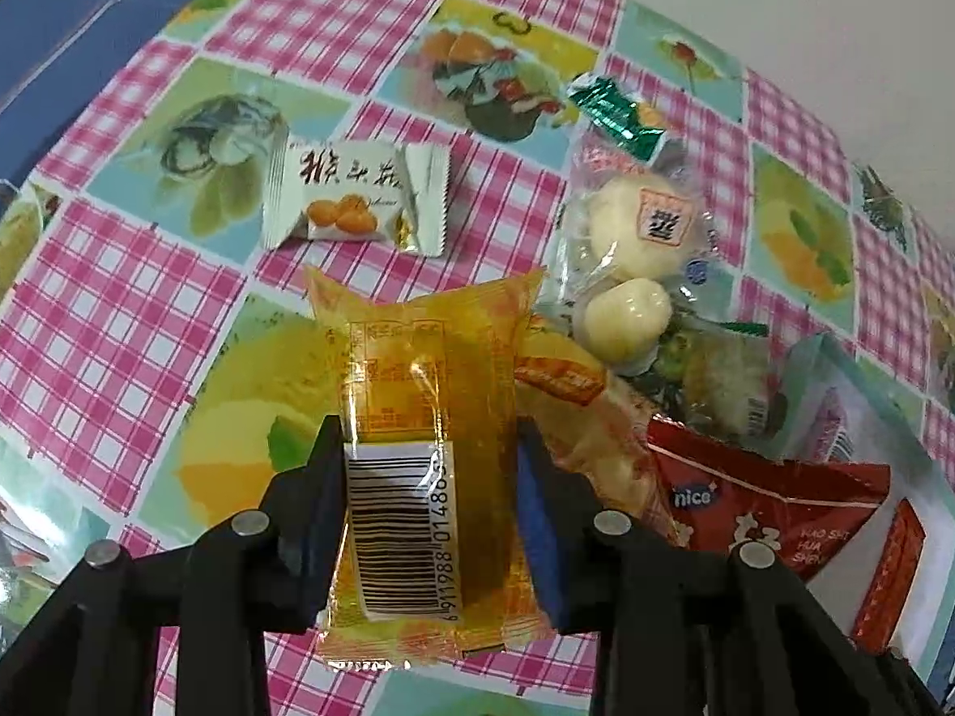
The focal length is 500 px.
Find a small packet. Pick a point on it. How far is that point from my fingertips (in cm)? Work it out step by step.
Where the fingertips would meet: pixel (423, 432), depth ~ 13.1 cm
Small packet: pixel (326, 190), depth ~ 22.2 cm
Forward = object depth - fingertip depth = 22.2 - 13.1 = 9.1 cm
Right of the fingertips ~ -4.5 cm
Down from the fingertips ~ -8.6 cm
Straight-line distance = sqrt(forward**2 + right**2 + down**2) = sqrt(9.1**2 + (-4.5)**2 + (-8.6)**2) = 13.3 cm
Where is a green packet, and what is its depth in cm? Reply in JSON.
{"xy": [622, 117], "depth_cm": 22.4}
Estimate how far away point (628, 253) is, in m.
0.212
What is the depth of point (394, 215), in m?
0.224
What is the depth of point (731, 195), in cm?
27.7
